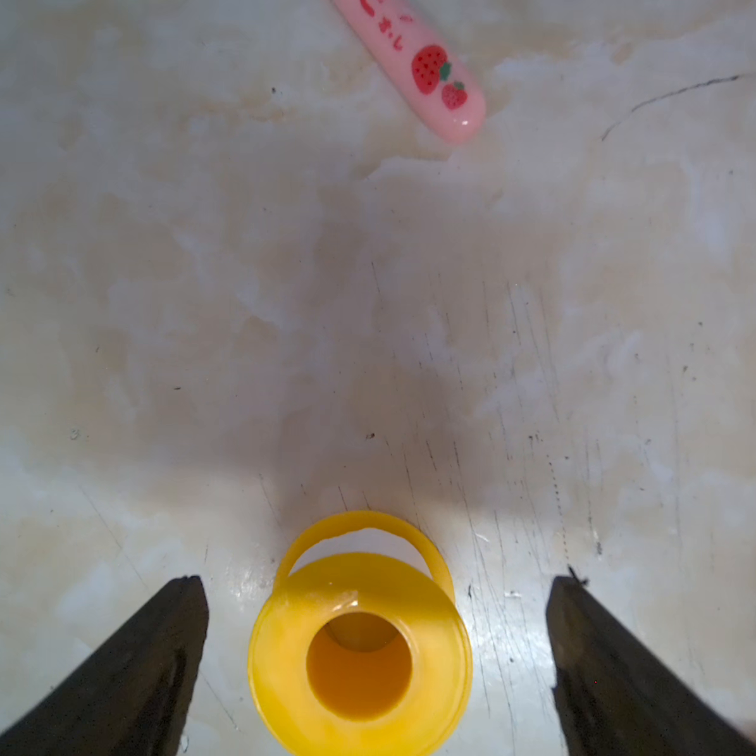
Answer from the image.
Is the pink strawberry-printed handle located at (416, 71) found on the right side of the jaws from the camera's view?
Yes
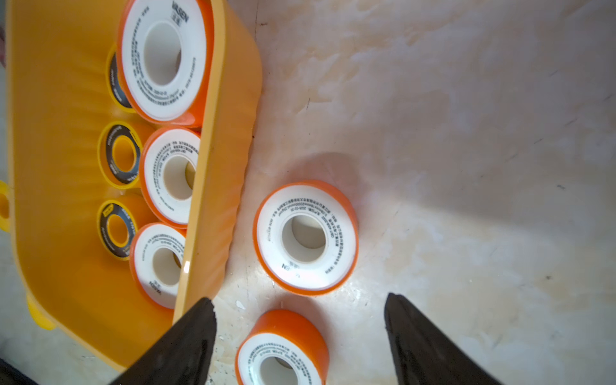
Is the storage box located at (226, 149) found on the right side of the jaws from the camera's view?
No
